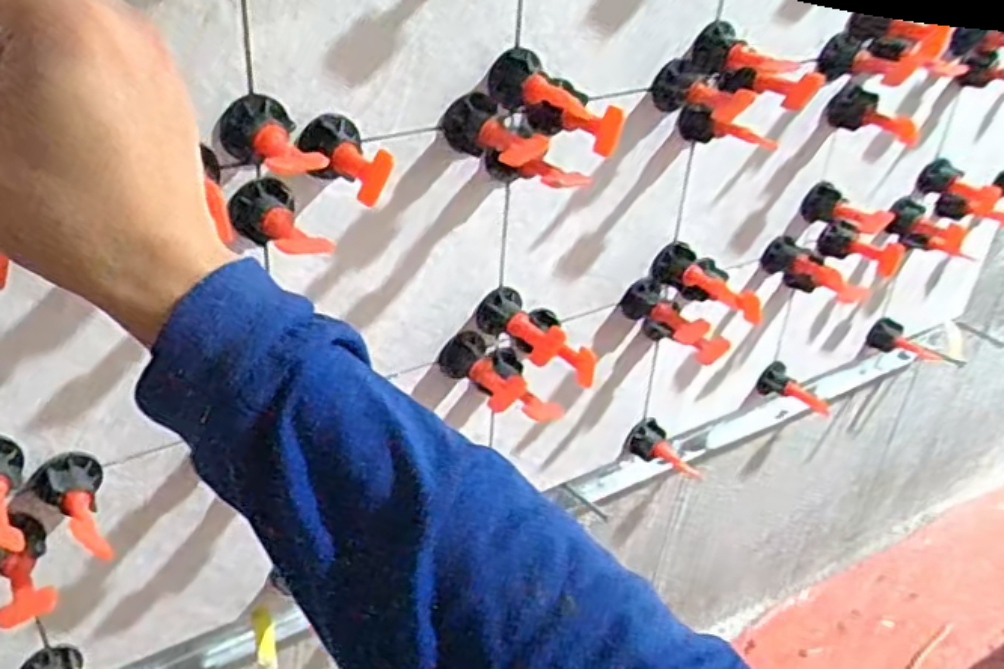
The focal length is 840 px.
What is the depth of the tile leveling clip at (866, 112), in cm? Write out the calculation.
Edge pixels: (824, 109), (919, 133)
Physical size ≈ 7.1 cm
Size in pixels = sqrt((919 - 824)^2 + (133 - 109)^2) = 98 px
Distance = focal length * physical size / size in pixels = 840 * 7.1 / 98 = 60.9 cm
